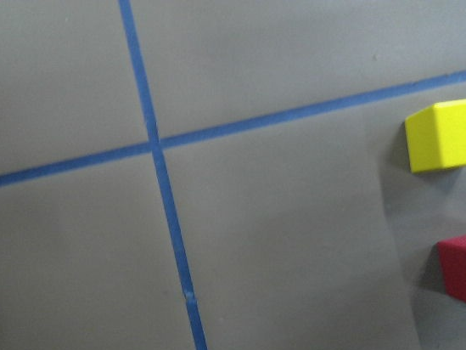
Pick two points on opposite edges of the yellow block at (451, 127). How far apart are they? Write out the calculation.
Physical size ≈ 5.1 cm
Opposite edges: (448, 101), (457, 167)
Apparent size = √((457 - 448)² + (167 - 101)²) = 67 px
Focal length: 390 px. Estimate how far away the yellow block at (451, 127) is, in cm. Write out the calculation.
Depth = focal length × physical size / apparent size = 390 × 5.1 / 67 = 29.7 cm
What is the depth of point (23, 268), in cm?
34.2
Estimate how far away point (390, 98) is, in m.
0.351
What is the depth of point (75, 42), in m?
0.344
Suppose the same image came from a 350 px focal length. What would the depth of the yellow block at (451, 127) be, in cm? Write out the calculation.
Depth = focal length × physical size / apparent size = 350 × 5.1 / 67 = 26.6 cm
